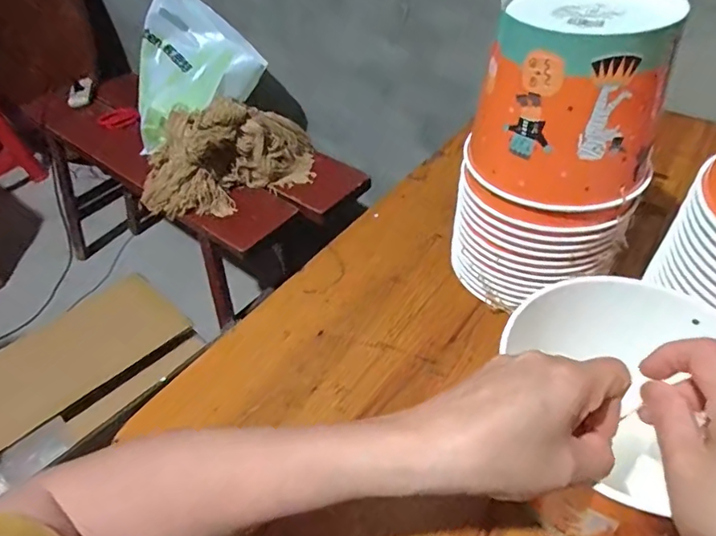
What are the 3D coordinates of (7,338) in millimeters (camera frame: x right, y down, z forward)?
(-1016, 204, 1397)

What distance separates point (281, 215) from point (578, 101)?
0.703m

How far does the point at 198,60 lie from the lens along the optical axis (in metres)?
1.114

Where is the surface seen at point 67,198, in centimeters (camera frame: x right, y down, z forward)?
(-87.9, -21.1, 146.1)

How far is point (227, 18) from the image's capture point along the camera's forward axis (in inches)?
53.95

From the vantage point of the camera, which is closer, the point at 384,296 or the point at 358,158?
the point at 384,296

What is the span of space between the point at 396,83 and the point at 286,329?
815 millimetres

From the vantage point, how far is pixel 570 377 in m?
0.239

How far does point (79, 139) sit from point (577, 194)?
154.0cm

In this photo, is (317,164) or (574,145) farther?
(317,164)

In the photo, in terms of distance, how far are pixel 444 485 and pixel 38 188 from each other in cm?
227.8

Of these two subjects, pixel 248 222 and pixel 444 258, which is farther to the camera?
pixel 248 222

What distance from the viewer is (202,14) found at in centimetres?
110.4

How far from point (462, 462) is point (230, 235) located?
826 mm

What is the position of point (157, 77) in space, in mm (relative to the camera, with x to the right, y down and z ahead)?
(-456, -433, 1093)

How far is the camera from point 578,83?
1.111 feet

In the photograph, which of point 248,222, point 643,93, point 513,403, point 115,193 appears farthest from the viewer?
point 115,193

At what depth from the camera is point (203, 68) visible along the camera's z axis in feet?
3.644

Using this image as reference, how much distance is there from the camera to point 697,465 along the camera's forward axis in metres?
0.226

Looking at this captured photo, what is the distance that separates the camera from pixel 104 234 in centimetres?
164.2

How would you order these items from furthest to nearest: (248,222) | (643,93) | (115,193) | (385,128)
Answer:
(115,193), (385,128), (248,222), (643,93)

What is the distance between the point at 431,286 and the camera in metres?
0.541

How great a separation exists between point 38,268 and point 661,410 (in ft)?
6.297
